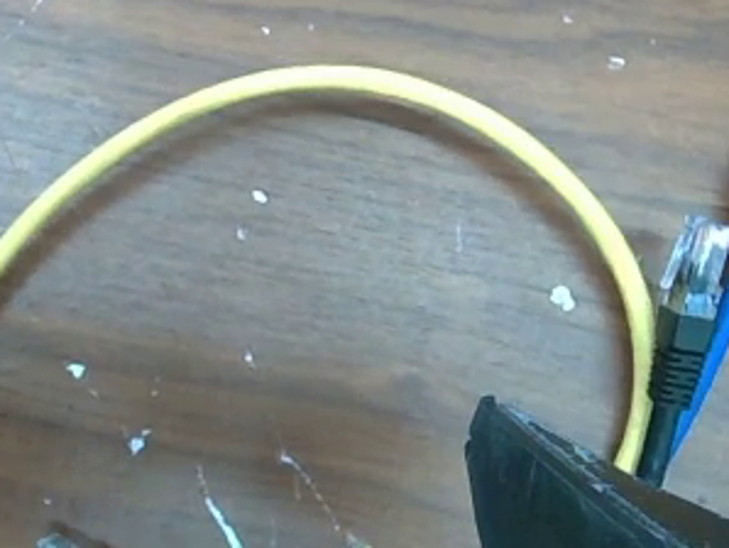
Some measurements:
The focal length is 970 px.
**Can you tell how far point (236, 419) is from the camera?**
Around 25.0 cm.

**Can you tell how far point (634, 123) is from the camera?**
Around 25.7 cm.

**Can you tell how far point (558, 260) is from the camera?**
Around 25.4 cm.

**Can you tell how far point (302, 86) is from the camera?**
Around 25.2 cm.

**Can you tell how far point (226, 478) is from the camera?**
Around 24.9 cm.

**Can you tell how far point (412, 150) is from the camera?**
Around 25.6 cm.

